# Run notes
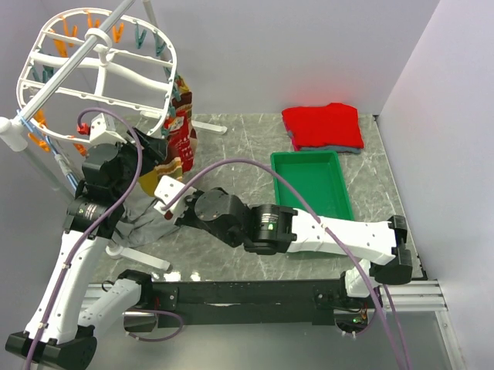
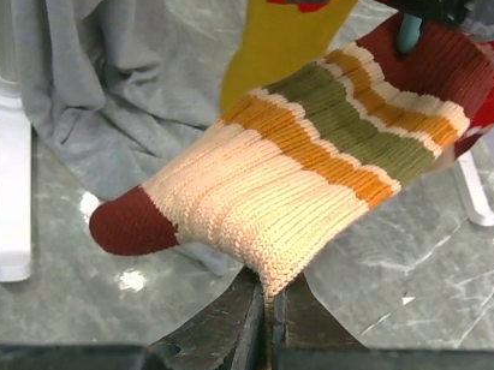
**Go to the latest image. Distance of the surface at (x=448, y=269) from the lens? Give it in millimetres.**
Looks like 602 millimeters.

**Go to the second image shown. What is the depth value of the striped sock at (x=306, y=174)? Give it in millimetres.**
Approximately 145 millimeters.

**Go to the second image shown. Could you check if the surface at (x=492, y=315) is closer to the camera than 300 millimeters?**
Nope

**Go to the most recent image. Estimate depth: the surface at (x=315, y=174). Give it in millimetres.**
I'd say 146 millimeters.

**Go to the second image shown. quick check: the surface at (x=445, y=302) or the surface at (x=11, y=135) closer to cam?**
The surface at (x=11, y=135) is nearer.

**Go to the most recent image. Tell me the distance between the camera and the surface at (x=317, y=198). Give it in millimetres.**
I'd say 137 millimeters.

